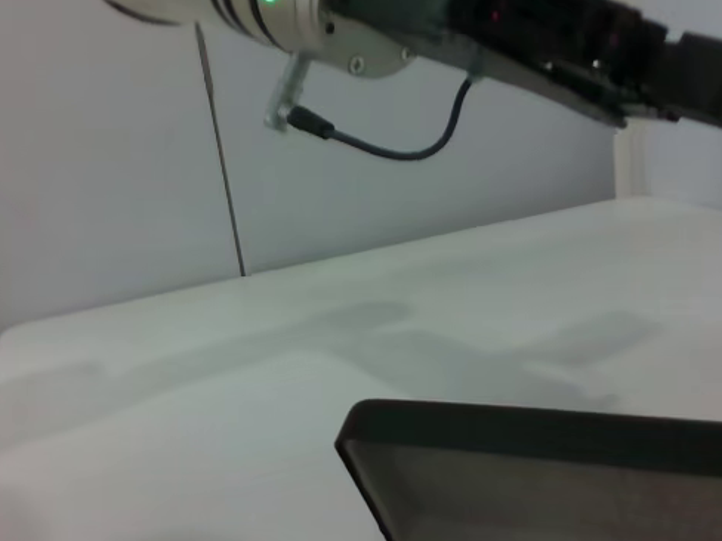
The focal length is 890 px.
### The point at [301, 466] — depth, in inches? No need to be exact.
about 17 inches

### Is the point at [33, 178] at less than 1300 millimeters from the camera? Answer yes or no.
yes

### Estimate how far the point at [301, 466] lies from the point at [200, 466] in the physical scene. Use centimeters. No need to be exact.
about 5 centimeters

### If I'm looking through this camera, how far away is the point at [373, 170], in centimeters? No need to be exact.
about 79 centimeters

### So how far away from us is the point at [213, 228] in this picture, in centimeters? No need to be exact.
about 76 centimeters

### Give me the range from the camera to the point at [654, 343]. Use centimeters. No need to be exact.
about 51 centimeters

